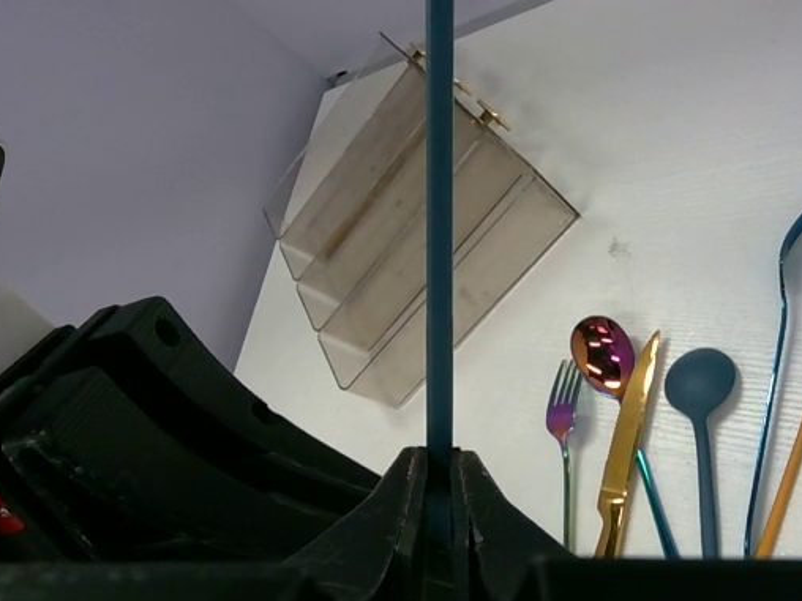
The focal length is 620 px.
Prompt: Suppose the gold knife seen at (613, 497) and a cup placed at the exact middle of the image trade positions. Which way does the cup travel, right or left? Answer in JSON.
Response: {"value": "right"}

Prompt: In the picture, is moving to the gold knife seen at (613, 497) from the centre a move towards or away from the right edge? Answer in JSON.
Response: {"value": "towards"}

